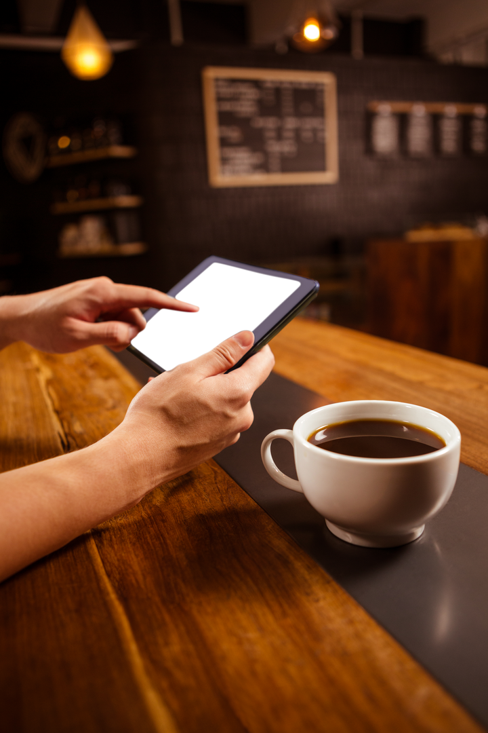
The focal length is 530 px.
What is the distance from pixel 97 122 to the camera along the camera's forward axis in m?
3.96

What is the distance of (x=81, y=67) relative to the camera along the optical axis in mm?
3488

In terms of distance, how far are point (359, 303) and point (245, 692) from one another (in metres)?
3.61

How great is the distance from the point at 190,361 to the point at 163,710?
0.99ft

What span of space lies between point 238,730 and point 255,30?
637 centimetres

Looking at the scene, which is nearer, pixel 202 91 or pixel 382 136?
pixel 202 91

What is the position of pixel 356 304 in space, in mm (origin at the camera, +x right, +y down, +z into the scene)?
(804, -445, 3770)

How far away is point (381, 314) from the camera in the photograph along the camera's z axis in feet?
9.69

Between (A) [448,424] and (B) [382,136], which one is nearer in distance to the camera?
(A) [448,424]

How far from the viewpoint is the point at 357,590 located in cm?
36

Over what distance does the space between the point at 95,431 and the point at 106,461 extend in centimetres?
25

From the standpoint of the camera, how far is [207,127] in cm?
420

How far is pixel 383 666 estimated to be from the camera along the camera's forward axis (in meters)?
0.30

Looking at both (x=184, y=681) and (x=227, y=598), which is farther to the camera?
(x=227, y=598)

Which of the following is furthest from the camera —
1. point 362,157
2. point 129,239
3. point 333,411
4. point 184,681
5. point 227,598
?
point 362,157

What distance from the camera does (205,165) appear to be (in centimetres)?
428

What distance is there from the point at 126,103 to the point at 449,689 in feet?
14.8

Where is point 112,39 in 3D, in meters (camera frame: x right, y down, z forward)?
(-1.14, -2.84, 4.58)

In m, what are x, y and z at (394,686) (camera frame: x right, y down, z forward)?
(0.08, 0.18, 0.29)

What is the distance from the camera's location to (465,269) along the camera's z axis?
2508 millimetres

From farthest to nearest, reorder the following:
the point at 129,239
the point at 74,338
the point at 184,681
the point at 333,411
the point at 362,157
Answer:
the point at 362,157 > the point at 129,239 > the point at 74,338 > the point at 333,411 > the point at 184,681

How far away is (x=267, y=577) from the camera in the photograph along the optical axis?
1.27 ft

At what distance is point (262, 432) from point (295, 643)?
352 millimetres
